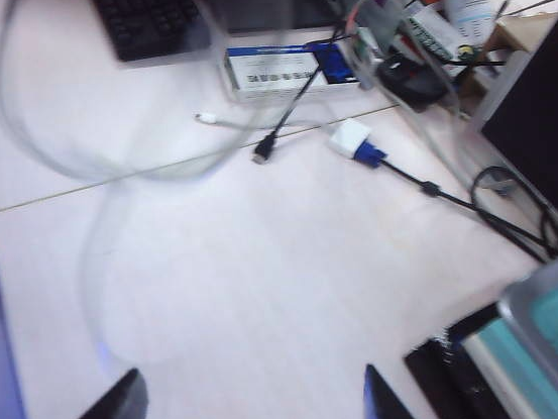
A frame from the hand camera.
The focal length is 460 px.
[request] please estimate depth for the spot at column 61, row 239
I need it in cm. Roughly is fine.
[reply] Around 49 cm.
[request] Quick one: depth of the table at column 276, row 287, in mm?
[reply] Around 496 mm.
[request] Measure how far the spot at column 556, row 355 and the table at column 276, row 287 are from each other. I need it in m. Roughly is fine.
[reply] Around 0.27 m.
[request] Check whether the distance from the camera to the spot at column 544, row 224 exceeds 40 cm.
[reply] Yes.
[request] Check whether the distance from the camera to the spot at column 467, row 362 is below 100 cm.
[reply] Yes.
